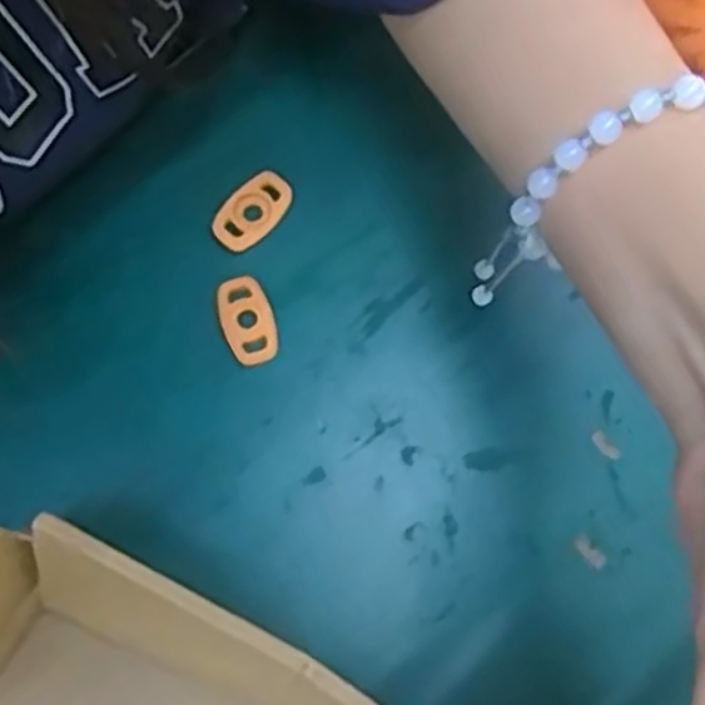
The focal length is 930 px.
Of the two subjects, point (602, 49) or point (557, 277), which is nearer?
point (602, 49)

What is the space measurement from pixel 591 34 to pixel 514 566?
0.178 metres

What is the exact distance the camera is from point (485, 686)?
1.036 feet

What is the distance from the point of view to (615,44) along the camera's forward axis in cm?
26.0

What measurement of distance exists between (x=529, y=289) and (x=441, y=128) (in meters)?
0.069

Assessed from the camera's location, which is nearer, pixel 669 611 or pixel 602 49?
pixel 602 49

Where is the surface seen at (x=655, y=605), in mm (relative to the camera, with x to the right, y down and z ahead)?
(105, 88, 322)

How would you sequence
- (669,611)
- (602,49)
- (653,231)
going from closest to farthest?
(653,231) → (602,49) → (669,611)

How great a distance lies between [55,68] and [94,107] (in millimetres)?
24

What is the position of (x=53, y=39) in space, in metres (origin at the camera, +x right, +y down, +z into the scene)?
(-0.094, -0.099, 0.293)

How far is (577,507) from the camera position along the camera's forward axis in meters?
0.331

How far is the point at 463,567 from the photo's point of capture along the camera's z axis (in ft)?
1.074

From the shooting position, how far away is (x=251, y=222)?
0.344 meters

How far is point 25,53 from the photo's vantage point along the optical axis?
0.292m

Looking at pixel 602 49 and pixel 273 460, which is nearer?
pixel 602 49

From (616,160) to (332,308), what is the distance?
13.5 centimetres

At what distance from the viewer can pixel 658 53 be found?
0.254 metres

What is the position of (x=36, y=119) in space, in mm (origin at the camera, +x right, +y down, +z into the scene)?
(-107, -79, 314)

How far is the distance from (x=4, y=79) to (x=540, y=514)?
0.233 m

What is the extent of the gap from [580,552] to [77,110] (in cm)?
23.5

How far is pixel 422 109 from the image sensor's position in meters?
0.348

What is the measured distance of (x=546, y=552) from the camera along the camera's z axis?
329mm

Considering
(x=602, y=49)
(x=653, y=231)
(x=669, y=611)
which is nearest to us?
(x=653, y=231)
